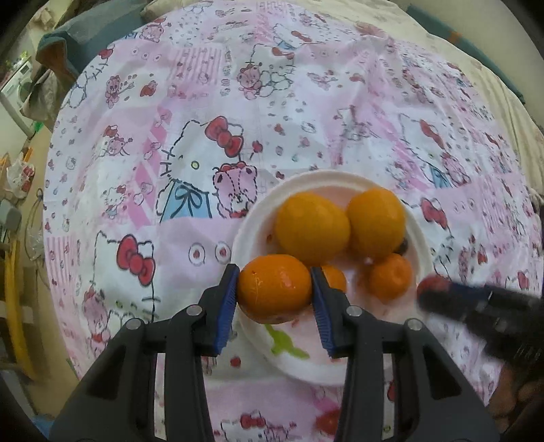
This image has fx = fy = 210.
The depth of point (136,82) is 8 inches.
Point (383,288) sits 6 inches from the camera.
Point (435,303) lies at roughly 4 inches from the camera.
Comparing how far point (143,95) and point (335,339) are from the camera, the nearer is point (335,339).
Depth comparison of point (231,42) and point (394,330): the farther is point (231,42).
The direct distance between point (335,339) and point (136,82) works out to 15 inches.
